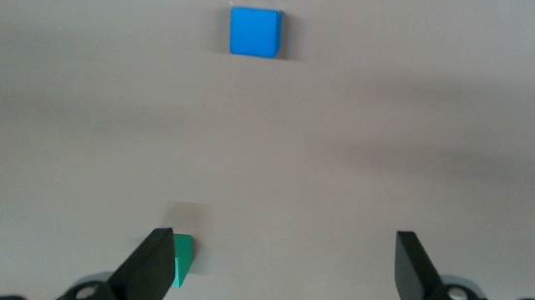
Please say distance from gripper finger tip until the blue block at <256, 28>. 28.9 cm
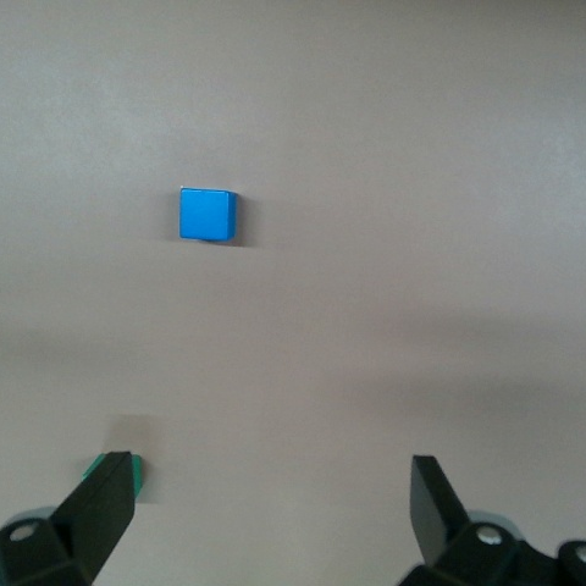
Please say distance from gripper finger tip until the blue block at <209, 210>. 36.0 cm
